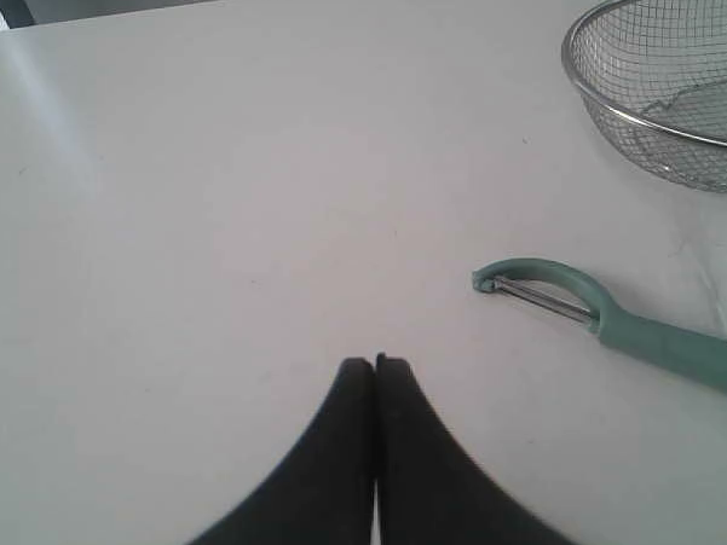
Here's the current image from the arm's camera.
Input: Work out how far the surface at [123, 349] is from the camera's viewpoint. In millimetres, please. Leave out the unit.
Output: 306
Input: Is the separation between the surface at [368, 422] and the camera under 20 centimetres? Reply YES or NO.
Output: YES
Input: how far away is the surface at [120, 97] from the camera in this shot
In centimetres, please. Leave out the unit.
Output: 53.4
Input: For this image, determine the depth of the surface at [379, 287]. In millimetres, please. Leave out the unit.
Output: 320
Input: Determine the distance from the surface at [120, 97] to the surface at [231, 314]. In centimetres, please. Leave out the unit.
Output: 32.0
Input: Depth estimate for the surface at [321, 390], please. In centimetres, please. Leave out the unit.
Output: 27.4
